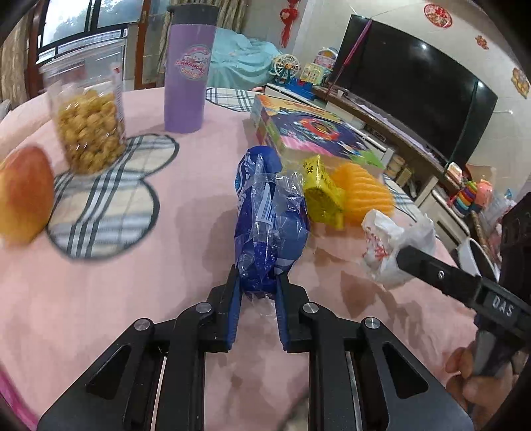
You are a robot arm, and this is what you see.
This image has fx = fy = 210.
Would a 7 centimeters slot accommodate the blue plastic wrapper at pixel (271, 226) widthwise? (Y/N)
Y

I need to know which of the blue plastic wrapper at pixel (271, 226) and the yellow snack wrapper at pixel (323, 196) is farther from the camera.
the yellow snack wrapper

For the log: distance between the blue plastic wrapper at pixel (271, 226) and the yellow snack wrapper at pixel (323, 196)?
6.3 centimeters

